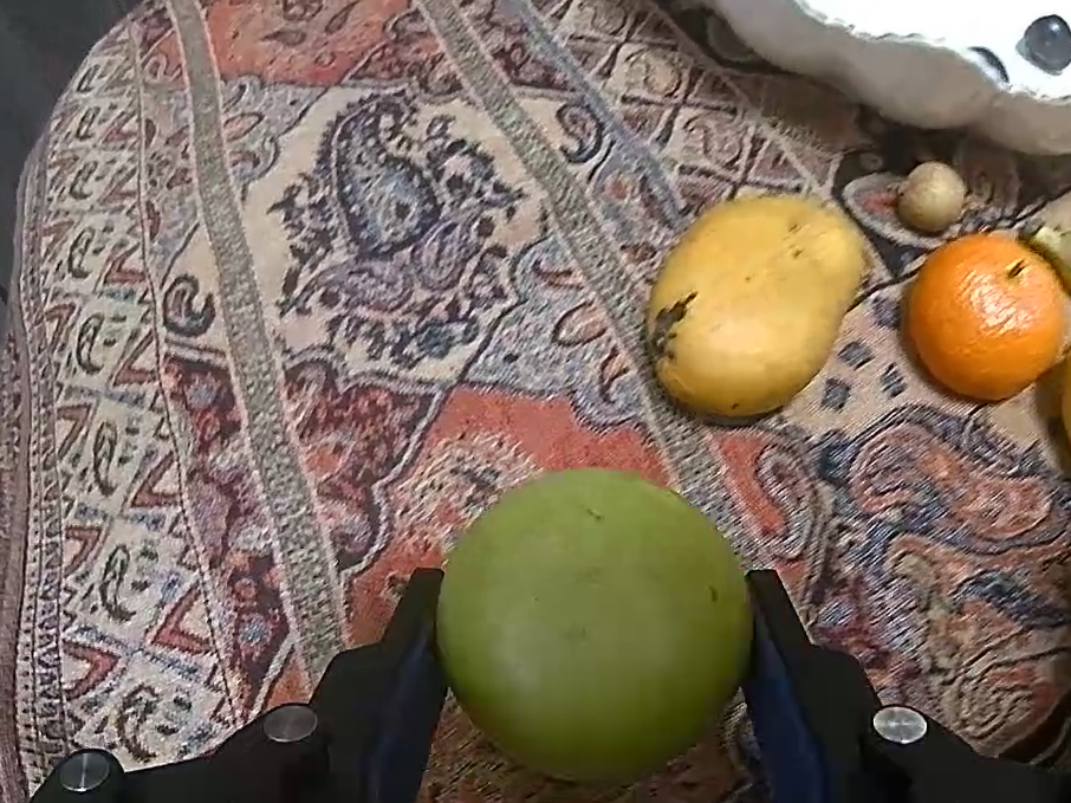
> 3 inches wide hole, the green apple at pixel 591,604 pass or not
Yes
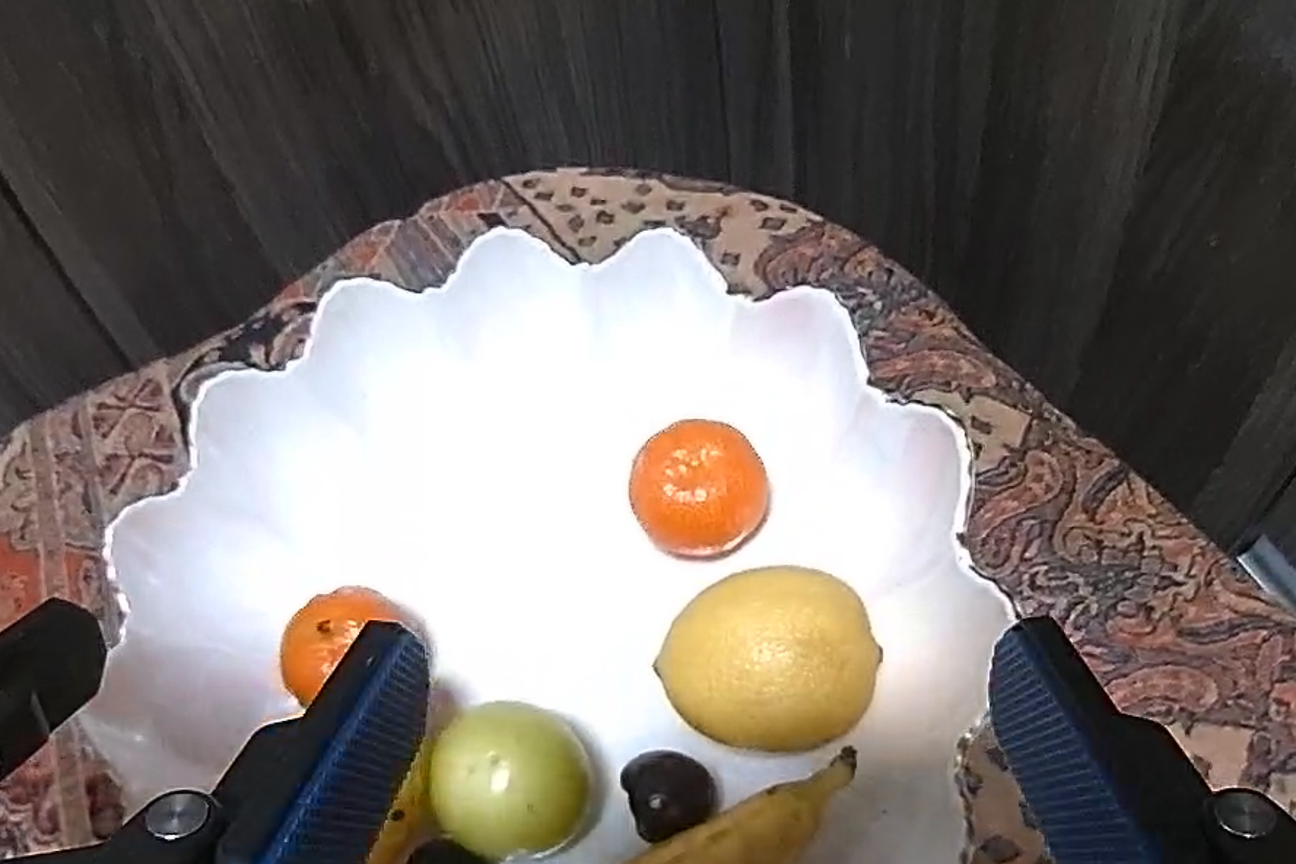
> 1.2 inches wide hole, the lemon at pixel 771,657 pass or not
No
